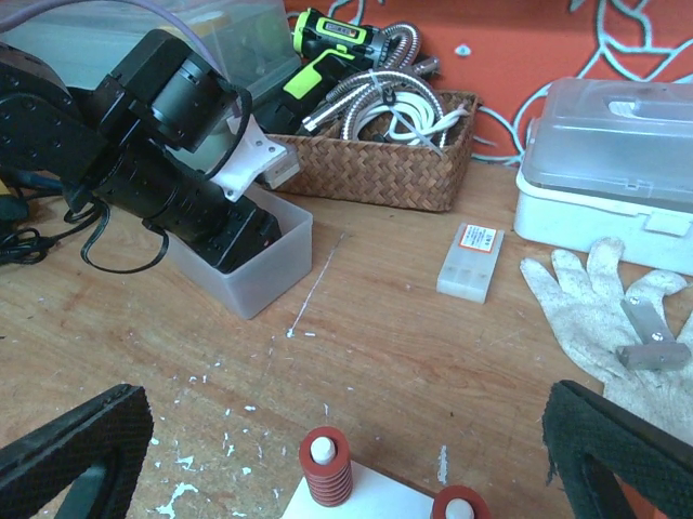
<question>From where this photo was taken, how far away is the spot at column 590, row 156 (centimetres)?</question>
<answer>about 37.8 centimetres</answer>
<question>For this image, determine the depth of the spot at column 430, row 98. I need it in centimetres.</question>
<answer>about 48.6 centimetres</answer>
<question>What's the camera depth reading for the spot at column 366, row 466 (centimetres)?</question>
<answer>about 30.2 centimetres</answer>
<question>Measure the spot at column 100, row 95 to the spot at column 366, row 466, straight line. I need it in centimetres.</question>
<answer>about 31.7 centimetres</answer>
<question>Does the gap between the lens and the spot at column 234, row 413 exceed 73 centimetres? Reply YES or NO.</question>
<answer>NO</answer>
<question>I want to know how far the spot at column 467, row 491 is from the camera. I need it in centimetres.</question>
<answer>about 22.3 centimetres</answer>
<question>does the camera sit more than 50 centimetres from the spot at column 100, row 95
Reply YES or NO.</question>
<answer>NO</answer>
